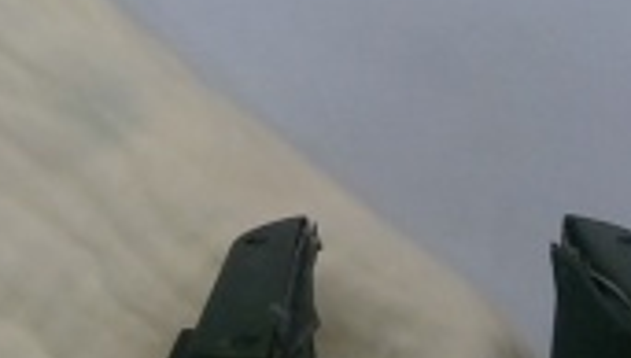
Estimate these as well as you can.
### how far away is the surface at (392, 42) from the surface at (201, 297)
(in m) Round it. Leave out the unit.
0.07

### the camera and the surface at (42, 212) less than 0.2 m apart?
yep

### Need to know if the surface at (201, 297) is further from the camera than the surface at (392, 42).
nope

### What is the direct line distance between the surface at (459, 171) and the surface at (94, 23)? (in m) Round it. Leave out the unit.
0.08

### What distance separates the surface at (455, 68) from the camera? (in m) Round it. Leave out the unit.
0.16

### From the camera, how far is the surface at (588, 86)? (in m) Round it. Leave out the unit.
0.15

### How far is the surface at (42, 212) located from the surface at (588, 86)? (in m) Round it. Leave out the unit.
0.10

